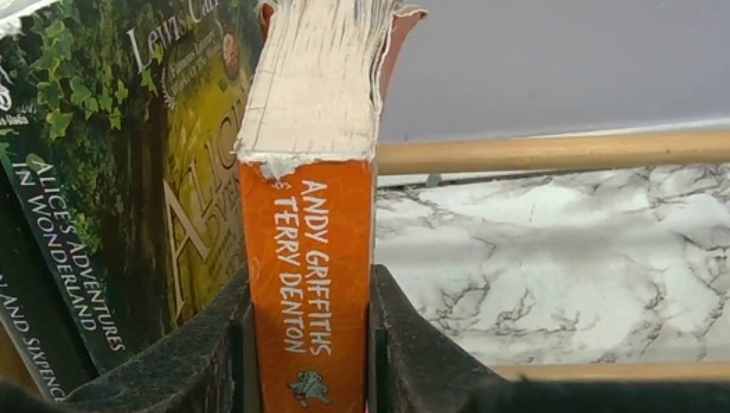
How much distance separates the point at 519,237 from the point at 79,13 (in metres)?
0.328

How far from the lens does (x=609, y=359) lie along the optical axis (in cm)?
35.6

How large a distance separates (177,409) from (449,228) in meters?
0.352

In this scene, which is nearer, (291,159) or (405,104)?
(291,159)

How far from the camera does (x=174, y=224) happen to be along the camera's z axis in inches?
6.31

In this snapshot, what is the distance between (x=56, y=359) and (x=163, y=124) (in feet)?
0.207

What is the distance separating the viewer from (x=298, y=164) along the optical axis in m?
0.103

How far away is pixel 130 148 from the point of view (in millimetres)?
137

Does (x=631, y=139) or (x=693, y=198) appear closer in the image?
(x=631, y=139)

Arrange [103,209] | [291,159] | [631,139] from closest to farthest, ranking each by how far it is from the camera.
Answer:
[291,159] → [103,209] → [631,139]

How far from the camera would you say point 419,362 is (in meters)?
0.086

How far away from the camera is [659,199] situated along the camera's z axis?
408mm

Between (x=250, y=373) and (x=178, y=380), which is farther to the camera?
(x=250, y=373)

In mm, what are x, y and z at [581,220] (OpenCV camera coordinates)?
(143, 9, 404)

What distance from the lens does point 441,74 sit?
392 mm

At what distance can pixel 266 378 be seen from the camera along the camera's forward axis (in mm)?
124

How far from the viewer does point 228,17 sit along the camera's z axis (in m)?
0.204

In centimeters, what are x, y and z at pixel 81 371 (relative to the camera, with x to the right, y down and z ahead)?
(-6.8, 4.0, 14.2)

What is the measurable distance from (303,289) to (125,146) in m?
0.056

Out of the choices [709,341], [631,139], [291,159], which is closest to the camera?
[291,159]

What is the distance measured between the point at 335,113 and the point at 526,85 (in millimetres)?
321

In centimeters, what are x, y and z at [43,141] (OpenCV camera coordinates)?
(-6.0, -1.2, 11.0)
